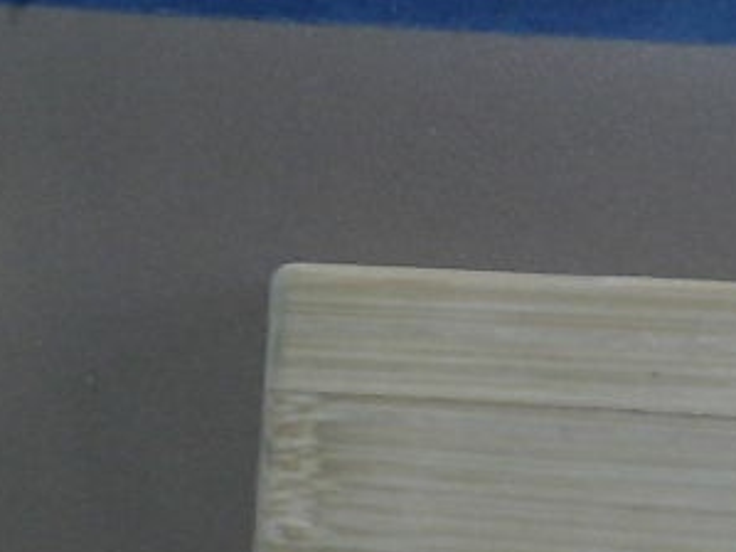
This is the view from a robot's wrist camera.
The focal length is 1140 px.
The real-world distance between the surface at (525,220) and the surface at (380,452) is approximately 0.045 m.
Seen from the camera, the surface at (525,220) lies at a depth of 0.185 m.
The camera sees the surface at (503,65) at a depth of 0.188 m.
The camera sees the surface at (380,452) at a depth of 0.169 m.
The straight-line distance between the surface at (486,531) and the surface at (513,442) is 0.014 m.
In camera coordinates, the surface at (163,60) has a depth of 0.199 m.
